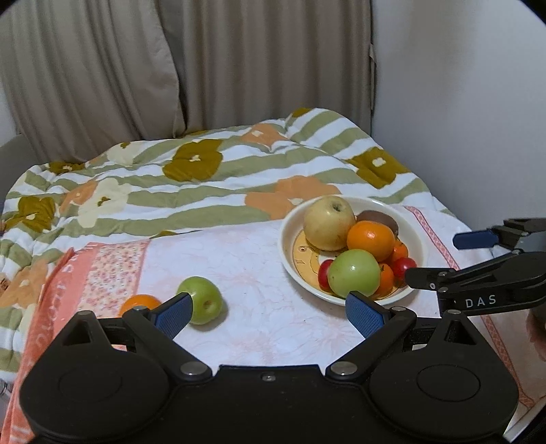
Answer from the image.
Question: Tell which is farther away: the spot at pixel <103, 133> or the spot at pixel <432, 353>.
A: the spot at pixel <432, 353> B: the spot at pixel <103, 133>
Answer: B

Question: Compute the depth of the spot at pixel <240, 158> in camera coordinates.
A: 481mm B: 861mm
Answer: B

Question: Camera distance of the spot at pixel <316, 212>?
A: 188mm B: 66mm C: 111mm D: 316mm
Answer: D

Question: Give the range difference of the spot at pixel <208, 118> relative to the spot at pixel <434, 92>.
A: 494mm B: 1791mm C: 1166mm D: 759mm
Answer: A

